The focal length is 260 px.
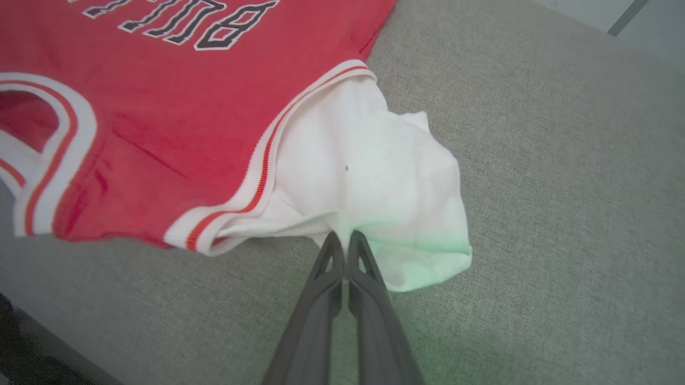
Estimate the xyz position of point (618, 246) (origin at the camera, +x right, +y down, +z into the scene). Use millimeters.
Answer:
(163, 32, 147)

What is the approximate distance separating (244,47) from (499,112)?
7.07 inches

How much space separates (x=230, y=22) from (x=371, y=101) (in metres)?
0.128

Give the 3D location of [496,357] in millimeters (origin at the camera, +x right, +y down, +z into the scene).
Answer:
(74, 79, 122)

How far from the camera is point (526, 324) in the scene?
0.128 meters

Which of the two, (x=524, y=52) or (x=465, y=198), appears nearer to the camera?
(x=465, y=198)

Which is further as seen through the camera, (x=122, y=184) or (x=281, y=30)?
(x=281, y=30)

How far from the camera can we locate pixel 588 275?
5.45 inches

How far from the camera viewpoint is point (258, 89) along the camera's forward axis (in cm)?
16.1

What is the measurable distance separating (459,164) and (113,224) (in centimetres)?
18.6

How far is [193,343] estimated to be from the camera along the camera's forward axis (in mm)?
120

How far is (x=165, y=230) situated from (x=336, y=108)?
10.4 cm

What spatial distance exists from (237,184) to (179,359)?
0.277ft

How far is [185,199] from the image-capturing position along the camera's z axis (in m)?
0.127

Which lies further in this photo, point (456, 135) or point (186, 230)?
point (456, 135)

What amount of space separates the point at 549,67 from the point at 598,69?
57 millimetres

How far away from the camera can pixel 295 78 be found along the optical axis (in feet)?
0.539

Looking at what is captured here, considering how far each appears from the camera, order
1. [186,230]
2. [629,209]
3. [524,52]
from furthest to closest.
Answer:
1. [524,52]
2. [629,209]
3. [186,230]

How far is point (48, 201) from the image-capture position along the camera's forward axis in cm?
12.1

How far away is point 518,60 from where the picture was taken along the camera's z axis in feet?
0.684

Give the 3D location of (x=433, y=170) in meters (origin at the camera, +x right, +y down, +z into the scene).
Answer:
(0.045, -0.011, 0.128)

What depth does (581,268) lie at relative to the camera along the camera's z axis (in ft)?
0.458

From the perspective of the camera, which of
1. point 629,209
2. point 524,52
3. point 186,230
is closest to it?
point 186,230
